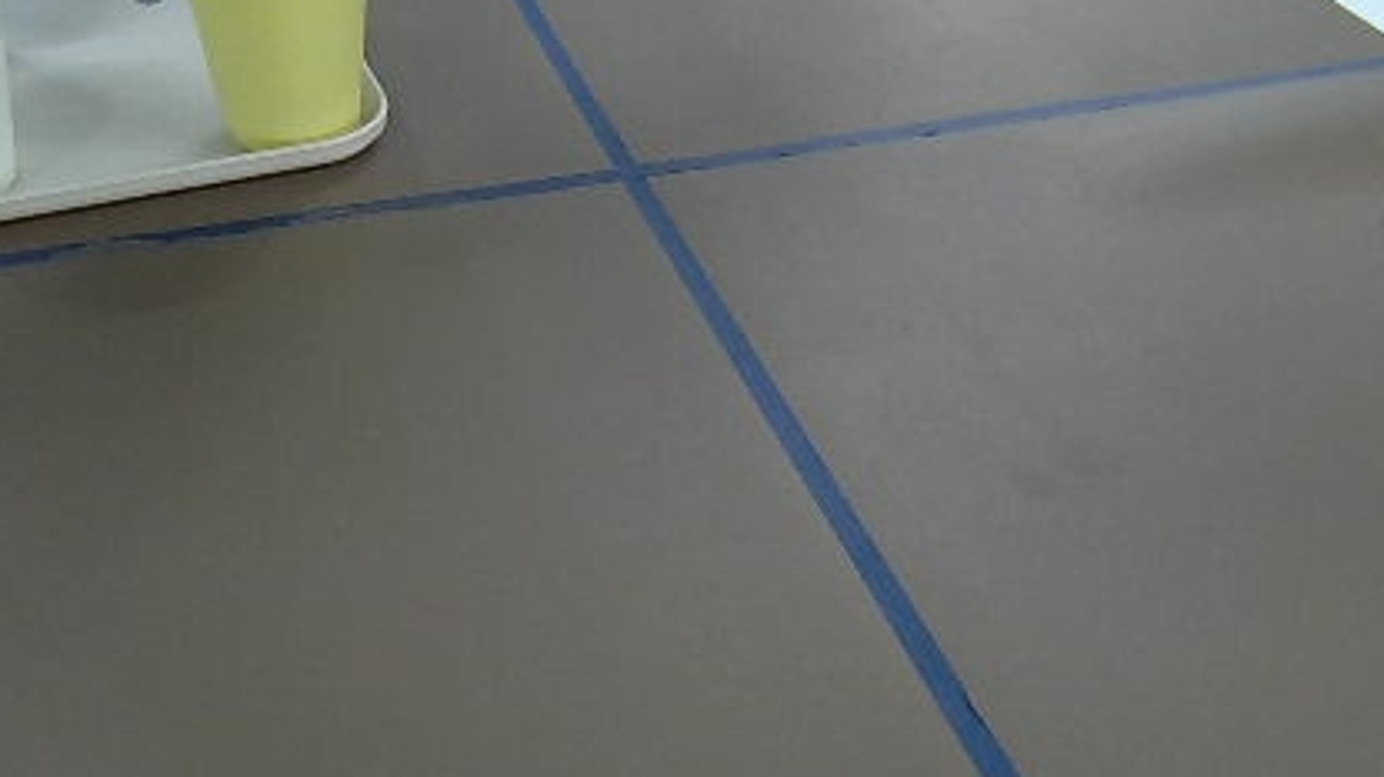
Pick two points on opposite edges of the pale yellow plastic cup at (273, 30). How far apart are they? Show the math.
Physical span ≈ 6.5 cm
Edges: (198, 30), (361, 30)
Apparent span = 361 − 198 = 163 px
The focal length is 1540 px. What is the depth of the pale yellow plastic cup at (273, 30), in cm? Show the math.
Distance = focal length × physical span / apparent span = 1540 × 6.5 / 163 = 61.4 cm
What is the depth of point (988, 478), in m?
0.50
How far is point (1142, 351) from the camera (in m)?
0.56
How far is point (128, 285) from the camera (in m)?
0.59
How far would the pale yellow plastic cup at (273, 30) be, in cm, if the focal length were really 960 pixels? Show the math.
Distance = focal length × physical span / apparent span = 960 × 6.5 / 163 = 38.3 cm
